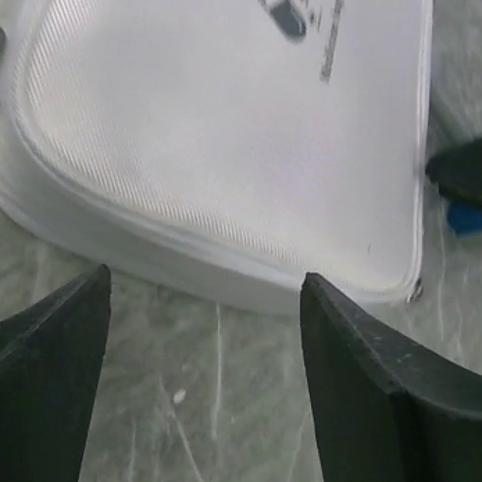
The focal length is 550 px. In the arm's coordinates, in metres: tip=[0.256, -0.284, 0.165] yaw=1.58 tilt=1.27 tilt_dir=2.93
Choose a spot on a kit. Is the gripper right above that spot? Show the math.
Kit: pixel (228, 89)
Spot straight below the gripper: (39, 329)
Error right in the image ≈ 0.038 m
Error up in the image ≈ 0.095 m
Image right, in the arm's axes = (cos(yaw), sin(yaw)) = (cos(1.58), sin(1.58)) = (-0.009, 1.000)
Image up, in the arm's axes = (-sin(yaw), cos(yaw)) = (-1.000, -0.009)
Move = error right · image right + error up · image up = 0.038 · (-0.009, 1.000) + 0.095 · (-1.000, -0.009) = (-0.095, 0.037) m
New position = tip + move = (0.256, -0.284) + (-0.095, 0.037) = (0.161, -0.247) m
Length of the move = √((-0.095)² + 0.037²) = 0.102 m
Lined up (within 0.02 m)? 0.102 ≥ 0.02, so no
